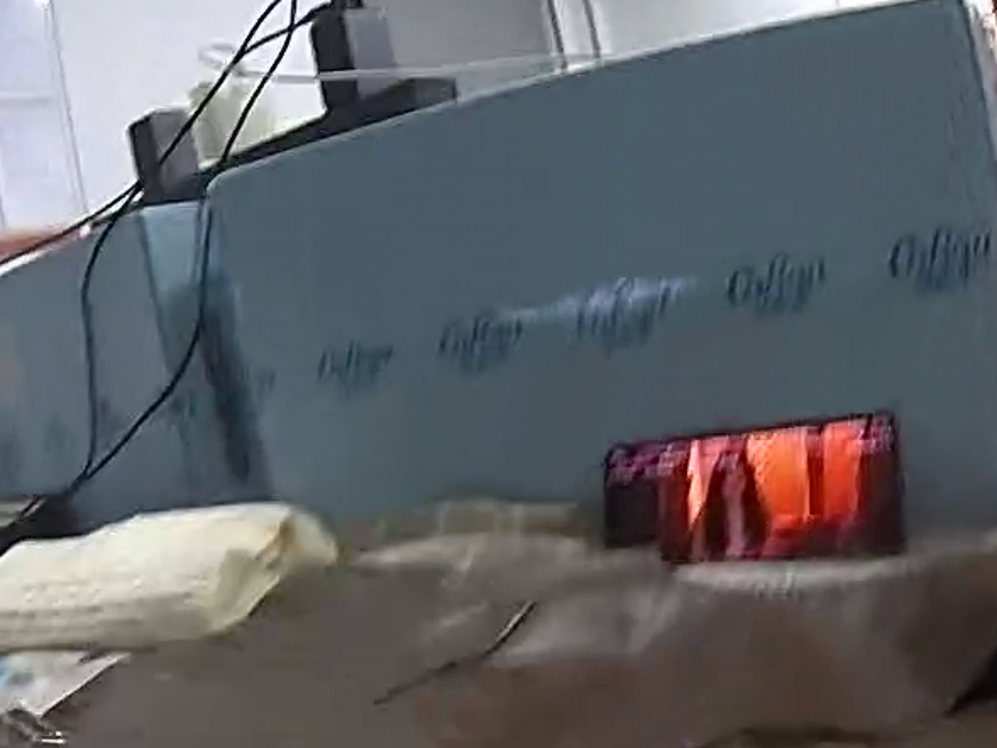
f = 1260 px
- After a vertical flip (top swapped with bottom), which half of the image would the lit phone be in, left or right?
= right
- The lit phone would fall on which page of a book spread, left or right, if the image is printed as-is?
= right
